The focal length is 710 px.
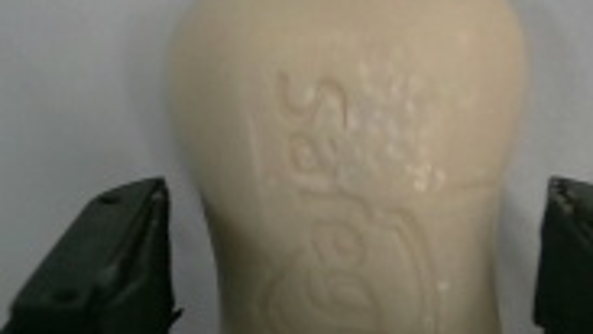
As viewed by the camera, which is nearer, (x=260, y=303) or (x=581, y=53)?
(x=260, y=303)

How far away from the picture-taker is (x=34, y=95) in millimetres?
121

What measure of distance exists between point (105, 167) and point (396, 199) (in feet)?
0.191

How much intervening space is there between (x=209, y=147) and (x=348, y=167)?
0.018 m

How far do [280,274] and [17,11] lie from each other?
69 millimetres

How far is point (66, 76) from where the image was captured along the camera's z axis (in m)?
0.121

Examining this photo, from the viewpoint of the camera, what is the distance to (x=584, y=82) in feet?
0.385

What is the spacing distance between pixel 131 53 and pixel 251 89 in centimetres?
4.2

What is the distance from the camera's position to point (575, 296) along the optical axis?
0.089m

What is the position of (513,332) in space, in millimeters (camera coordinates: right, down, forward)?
(34, 26, 110)

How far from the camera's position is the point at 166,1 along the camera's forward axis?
12.0cm

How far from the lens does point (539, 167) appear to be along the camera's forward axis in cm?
11.8

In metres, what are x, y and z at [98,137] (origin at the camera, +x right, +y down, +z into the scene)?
(-0.034, -0.005, 0.121)

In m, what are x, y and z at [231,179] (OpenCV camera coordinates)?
(-0.008, 0.002, 0.088)

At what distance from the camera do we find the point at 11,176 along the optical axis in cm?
12.2

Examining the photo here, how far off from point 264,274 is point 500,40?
0.042 metres

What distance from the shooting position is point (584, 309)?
0.086 meters

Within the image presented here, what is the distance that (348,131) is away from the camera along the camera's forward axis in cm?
8.4

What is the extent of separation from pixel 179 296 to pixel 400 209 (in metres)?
0.044
